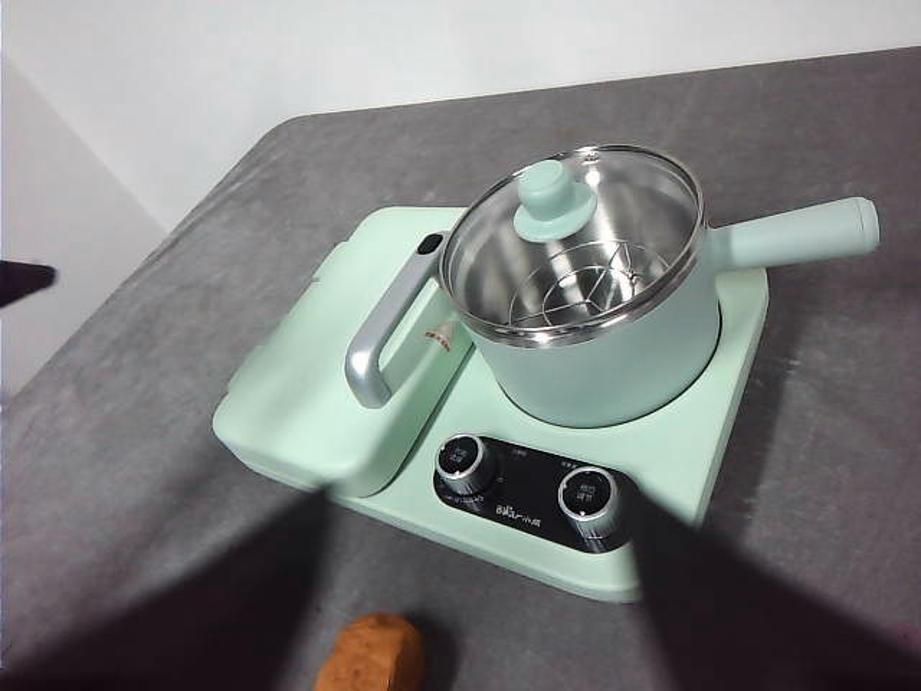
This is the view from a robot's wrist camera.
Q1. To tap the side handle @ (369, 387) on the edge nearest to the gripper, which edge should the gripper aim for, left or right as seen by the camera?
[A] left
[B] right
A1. [B]

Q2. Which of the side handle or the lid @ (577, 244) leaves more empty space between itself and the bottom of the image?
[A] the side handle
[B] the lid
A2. [B]

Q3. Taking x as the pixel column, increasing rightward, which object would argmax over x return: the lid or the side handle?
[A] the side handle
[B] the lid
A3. [B]

